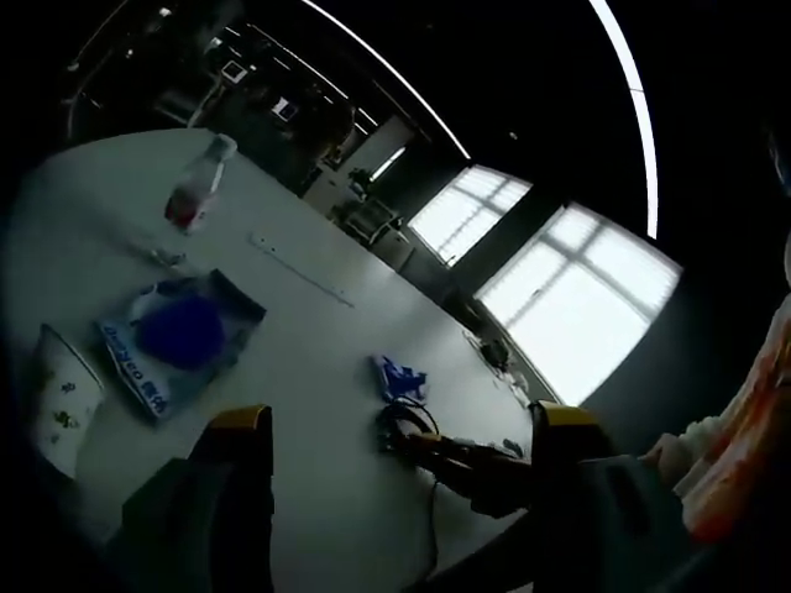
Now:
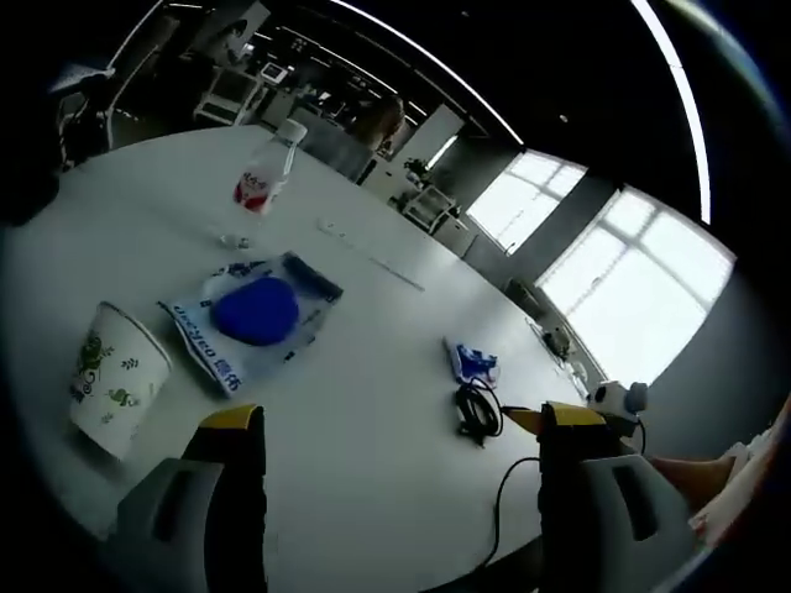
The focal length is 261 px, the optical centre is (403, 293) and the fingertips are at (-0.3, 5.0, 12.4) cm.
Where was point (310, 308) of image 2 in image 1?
[234, 328]
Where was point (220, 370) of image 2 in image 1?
[147, 392]
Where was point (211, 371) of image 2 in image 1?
[139, 393]
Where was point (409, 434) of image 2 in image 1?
[332, 453]
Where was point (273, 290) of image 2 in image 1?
[199, 310]
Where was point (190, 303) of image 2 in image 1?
[120, 323]
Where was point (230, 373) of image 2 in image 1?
[156, 395]
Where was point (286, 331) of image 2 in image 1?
[210, 353]
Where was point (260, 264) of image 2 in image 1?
[187, 283]
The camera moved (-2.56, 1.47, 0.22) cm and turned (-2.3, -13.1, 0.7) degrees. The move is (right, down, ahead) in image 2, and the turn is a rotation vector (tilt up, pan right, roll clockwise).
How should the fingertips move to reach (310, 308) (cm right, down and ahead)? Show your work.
Same point in image 1: (234, 328)
Lens distortion: too large to triangulate
Depth ≈ 30.3 cm
Right of the camera ≈ -11.2 cm
Down from the camera ≈ 1.9 cm
Offset = (right, down, depth) - fingertips = (-11.2, 1.9, 30.3) - (-0.3, 5.0, 12.4) = (-10.9, -3.1, 17.9) cm
Between the fingers? no
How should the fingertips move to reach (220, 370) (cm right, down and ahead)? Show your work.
Same point in image 1: (147, 392)
Lens distortion: too large to triangulate
Depth ≈ 16.1 cm
Right of the camera ≈ -14.3 cm
Down from the camera ≈ 6.0 cm
Offset = (right, down, depth) - fingertips = (-14.3, 6.0, 16.1) - (-0.3, 5.0, 12.4) = (-14.0, 1.0, 3.7) cm
Between the fingers? no
